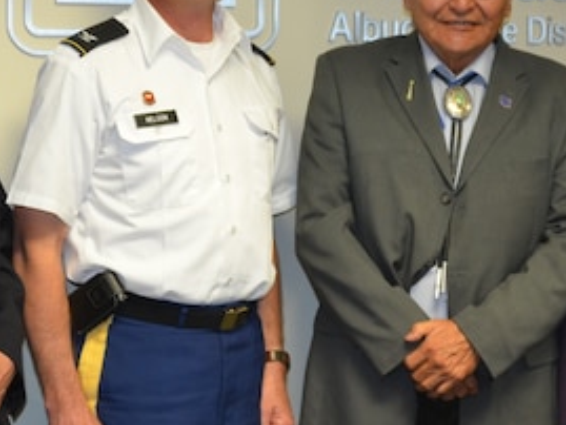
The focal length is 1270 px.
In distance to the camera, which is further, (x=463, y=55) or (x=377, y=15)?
(x=377, y=15)

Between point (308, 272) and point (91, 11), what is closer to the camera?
point (308, 272)

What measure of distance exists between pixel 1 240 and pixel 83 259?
0.62 ft

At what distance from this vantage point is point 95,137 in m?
2.67

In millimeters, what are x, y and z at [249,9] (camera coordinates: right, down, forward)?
(-90, -545, 3397)

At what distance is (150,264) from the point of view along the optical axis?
2.67 metres

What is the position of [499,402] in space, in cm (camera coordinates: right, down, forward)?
(46, 40, 270)

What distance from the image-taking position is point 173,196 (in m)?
2.68

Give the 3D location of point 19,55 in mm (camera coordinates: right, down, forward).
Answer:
(-655, -391, 3188)

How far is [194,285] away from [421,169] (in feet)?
1.77

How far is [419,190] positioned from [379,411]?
47 cm

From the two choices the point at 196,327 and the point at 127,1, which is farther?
the point at 127,1

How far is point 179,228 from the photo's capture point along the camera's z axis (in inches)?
105

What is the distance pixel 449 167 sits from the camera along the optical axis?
2716mm

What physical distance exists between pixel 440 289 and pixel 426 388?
216 mm

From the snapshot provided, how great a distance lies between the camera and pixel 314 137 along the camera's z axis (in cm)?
279

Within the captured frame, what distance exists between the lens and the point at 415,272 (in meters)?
2.70

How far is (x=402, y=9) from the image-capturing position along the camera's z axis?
3.59 m

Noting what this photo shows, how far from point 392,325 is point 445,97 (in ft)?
1.80

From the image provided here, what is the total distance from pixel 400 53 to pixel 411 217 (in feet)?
1.29

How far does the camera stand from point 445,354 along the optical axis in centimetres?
258
